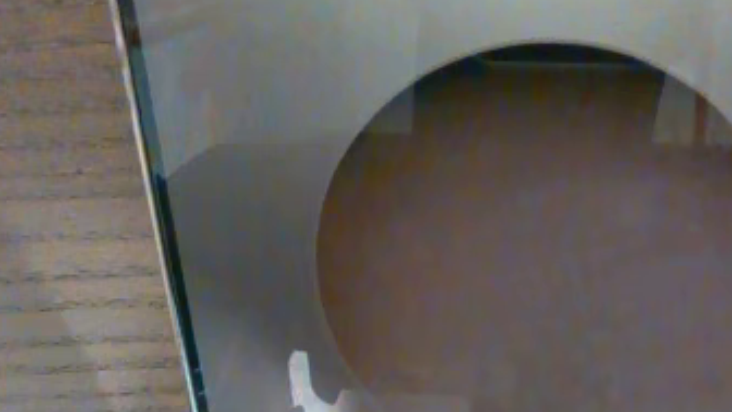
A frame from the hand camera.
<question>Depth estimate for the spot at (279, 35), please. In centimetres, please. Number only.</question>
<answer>7</answer>
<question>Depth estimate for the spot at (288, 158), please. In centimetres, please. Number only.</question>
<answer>7</answer>
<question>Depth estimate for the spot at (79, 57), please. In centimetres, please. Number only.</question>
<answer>8</answer>
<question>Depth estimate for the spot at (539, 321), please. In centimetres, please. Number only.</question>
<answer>7</answer>
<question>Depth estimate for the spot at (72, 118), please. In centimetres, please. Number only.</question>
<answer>8</answer>
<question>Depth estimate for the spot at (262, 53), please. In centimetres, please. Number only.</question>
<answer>7</answer>
